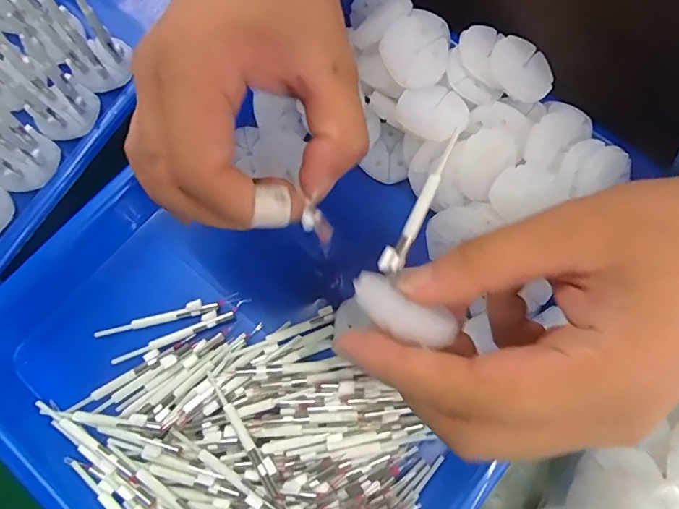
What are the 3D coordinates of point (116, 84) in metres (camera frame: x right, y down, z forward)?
(-0.144, -0.110, 0.303)

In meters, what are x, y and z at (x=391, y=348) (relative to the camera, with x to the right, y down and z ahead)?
(0.017, 0.031, 0.154)

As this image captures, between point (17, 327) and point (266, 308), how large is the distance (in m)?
0.13

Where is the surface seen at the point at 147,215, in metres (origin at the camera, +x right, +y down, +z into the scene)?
(-0.112, -0.023, 0.274)

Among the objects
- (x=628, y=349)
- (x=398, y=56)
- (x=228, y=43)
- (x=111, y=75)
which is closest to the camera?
(x=628, y=349)

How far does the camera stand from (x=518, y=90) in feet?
0.83

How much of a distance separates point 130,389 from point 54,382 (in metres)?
0.04

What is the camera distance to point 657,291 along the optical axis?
13.4 cm

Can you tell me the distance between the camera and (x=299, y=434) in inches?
8.83

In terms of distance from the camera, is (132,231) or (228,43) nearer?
(228,43)

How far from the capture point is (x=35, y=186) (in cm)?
28.0

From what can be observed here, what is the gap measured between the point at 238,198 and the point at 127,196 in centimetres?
12.2

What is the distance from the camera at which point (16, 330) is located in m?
0.25

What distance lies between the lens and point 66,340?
10.09 inches

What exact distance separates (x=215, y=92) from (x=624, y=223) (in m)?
0.14

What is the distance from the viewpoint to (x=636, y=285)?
0.14 m

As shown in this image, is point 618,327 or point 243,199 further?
point 243,199

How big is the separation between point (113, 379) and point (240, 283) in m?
0.08

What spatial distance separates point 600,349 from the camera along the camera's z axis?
0.13 metres

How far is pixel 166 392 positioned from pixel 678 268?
22.6cm

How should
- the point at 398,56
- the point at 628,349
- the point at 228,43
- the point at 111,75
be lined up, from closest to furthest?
the point at 628,349 → the point at 228,43 → the point at 398,56 → the point at 111,75

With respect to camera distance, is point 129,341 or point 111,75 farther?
point 111,75

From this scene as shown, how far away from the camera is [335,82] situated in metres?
0.19
